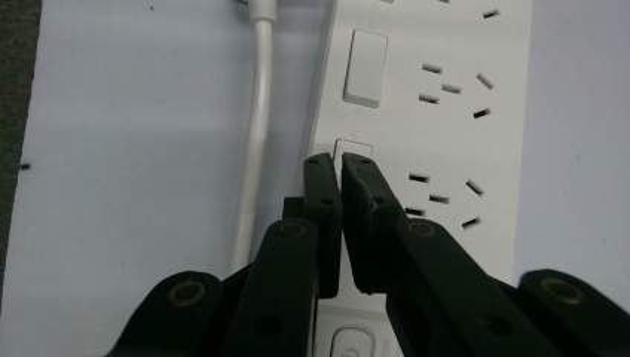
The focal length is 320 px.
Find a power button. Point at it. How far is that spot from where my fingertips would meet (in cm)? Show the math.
Where the fingertips would meet: pixel (343, 184), depth ≈ 11.2 cm
Power button: pixel (352, 339), depth ≈ 10.7 cm
Forward = object depth − fingertip depth = 10.7 − 11.2 = -0.5 cm
Right of the fingertips ≈ 0.3 cm
Down from the fingertips ≈ 5.2 cm
Total distance = √(forward² + right² + down²) = √((-0.5)² + 0.3² + 5.2²) = 5.2 cm
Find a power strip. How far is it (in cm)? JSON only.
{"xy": [418, 100], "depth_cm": 12.3}
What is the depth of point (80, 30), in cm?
12.9
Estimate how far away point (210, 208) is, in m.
0.130
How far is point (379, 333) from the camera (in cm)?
10.9
